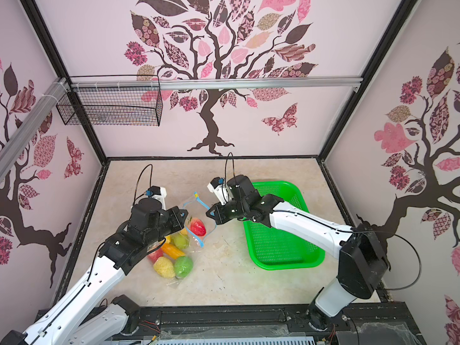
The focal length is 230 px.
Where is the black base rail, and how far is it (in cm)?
(369, 330), 74.1 cm
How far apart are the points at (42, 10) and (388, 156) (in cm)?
128.8
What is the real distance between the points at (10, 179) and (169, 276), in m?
0.584
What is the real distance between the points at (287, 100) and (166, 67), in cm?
55.0
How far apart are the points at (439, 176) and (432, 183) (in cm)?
2.6
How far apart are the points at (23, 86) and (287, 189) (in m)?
1.026
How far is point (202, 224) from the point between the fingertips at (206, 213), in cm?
4.6
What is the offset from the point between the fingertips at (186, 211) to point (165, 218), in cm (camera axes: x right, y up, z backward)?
-5.0, -0.3, 10.5
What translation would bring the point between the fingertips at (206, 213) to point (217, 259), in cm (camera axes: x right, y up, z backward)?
4.1, -18.8, -7.2
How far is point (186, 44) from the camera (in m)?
0.849
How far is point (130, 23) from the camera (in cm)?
78.9
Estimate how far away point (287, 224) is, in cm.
56.6
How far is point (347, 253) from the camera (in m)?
0.439
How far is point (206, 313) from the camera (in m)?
0.791
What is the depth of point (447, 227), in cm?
64.4
